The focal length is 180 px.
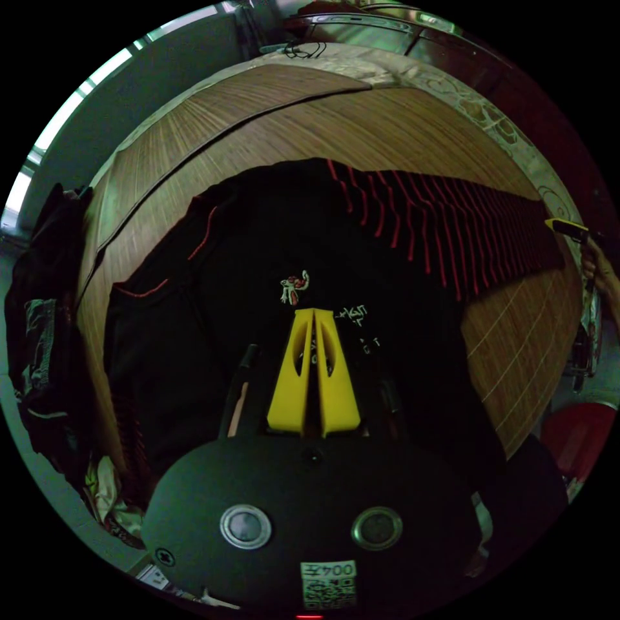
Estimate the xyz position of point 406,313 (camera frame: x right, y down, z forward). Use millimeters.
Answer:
(112, -3, 199)

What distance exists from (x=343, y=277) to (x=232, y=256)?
0.148 metres

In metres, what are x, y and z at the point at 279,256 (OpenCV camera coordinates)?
(-0.041, -0.074, 0.218)

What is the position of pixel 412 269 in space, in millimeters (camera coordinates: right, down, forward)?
(126, -58, 203)

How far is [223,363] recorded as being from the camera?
214 mm

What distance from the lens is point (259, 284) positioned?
21.8 cm

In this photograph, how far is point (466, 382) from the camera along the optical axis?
185mm

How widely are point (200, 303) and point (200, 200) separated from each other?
0.165 metres

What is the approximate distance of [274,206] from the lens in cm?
22.0

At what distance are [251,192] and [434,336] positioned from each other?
316 mm

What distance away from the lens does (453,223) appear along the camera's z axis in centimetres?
19.8

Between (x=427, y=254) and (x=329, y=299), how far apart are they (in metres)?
0.145

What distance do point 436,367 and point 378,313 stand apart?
10.5cm

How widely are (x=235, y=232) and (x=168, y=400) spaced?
0.279 metres

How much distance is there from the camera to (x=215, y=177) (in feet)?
0.787

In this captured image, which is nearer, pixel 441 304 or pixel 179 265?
pixel 441 304

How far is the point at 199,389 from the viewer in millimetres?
213

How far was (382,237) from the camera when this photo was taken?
8.18 inches

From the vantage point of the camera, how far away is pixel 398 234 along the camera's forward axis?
0.675 ft

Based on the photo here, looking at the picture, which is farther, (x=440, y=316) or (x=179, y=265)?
(x=179, y=265)
